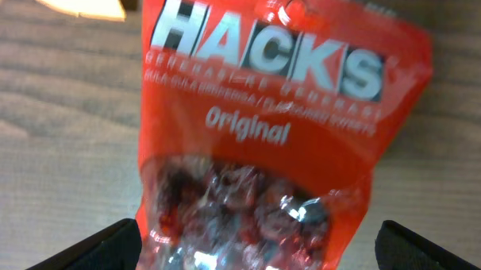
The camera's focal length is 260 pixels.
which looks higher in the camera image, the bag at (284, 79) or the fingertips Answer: the bag at (284, 79)
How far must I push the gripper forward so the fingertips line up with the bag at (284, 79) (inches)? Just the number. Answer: 0.9
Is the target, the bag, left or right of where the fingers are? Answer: right
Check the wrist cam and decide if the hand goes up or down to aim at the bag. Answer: up
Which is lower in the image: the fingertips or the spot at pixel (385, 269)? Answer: the spot at pixel (385, 269)
